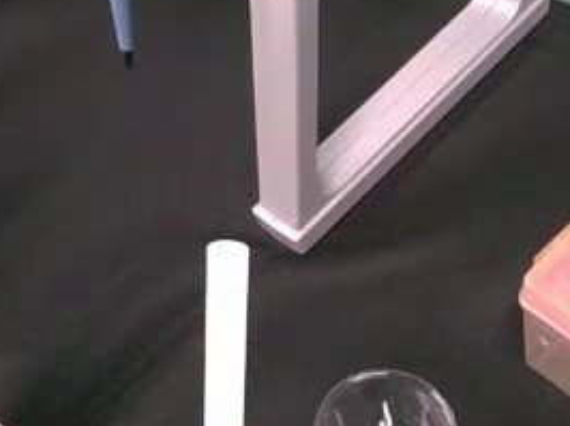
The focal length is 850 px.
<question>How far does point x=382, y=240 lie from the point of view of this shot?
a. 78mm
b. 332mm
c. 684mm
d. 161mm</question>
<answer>b. 332mm</answer>
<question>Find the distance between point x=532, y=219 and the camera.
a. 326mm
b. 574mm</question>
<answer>a. 326mm</answer>
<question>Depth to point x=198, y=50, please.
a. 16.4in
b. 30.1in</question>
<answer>a. 16.4in</answer>
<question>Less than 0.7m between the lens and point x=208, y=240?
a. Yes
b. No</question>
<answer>a. Yes</answer>
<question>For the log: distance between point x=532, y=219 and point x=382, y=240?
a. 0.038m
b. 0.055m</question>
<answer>b. 0.055m</answer>
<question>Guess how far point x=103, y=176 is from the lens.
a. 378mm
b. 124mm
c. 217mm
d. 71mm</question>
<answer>a. 378mm</answer>
